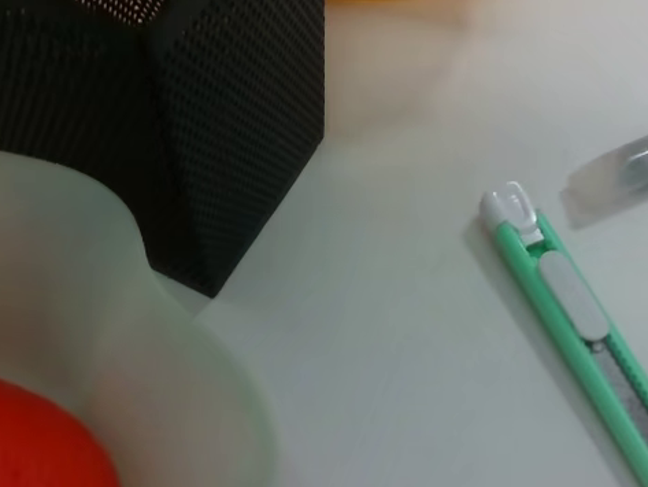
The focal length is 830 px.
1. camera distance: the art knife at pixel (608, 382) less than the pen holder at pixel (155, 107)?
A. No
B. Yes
A
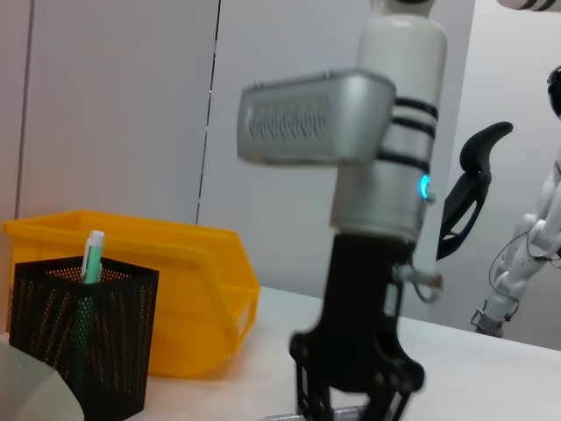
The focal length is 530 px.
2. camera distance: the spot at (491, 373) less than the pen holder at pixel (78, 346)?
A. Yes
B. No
B
